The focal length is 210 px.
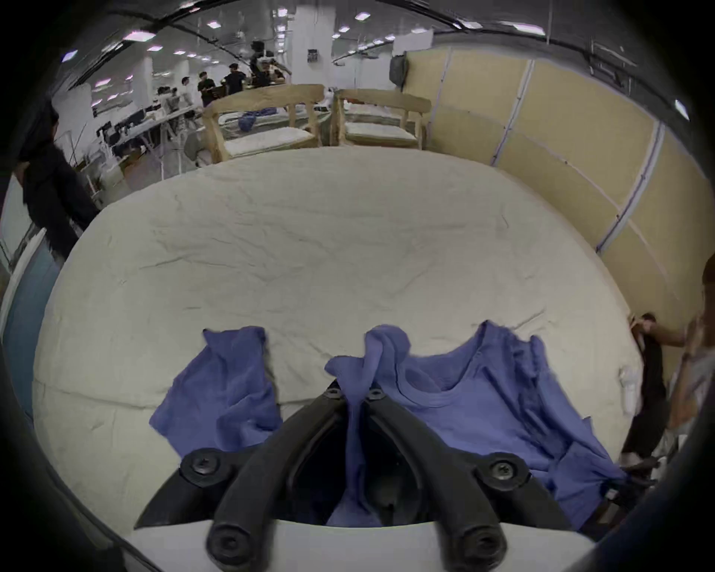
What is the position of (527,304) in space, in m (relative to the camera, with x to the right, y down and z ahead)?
(0.306, 0.030, 0.301)

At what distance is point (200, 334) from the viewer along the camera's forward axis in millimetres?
210

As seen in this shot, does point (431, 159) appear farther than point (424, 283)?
Yes

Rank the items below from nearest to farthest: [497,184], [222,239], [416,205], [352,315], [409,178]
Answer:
[352,315]
[222,239]
[416,205]
[409,178]
[497,184]

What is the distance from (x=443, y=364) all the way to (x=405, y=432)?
0.516ft

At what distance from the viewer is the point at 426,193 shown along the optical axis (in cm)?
47.8

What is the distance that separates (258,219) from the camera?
1.141ft

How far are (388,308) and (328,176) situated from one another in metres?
0.38

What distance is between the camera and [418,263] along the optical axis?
32.0 centimetres

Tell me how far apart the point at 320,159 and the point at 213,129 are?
1.895ft

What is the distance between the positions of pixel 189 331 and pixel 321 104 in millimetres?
1833

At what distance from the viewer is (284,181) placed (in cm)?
44.5

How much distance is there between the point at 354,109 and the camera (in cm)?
137.8

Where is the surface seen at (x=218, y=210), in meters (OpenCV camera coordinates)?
(-0.291, -0.161, 0.361)

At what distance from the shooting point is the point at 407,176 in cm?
53.1

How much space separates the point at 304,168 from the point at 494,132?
1609mm

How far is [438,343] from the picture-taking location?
243mm

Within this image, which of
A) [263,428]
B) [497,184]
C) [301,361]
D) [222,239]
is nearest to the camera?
[263,428]

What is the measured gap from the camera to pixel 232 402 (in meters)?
0.15

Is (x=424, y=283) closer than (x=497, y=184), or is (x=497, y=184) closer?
(x=424, y=283)

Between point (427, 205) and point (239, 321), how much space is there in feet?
1.41

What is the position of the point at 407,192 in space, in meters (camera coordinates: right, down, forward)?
(0.119, -0.225, 0.465)

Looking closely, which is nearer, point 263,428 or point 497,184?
point 263,428
